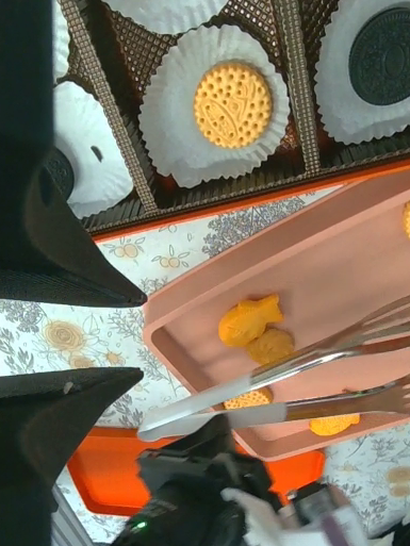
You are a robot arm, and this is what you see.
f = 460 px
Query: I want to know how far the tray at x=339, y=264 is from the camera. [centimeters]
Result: 35.3 centimeters
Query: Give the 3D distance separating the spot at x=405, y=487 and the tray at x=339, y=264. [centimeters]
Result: 37.4 centimeters
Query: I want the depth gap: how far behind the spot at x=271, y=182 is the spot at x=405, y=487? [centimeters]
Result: 26.1 centimeters
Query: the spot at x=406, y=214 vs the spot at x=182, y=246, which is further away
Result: the spot at x=182, y=246
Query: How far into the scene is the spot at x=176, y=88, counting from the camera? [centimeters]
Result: 30.1 centimeters
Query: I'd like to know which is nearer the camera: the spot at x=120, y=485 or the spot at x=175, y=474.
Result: the spot at x=175, y=474
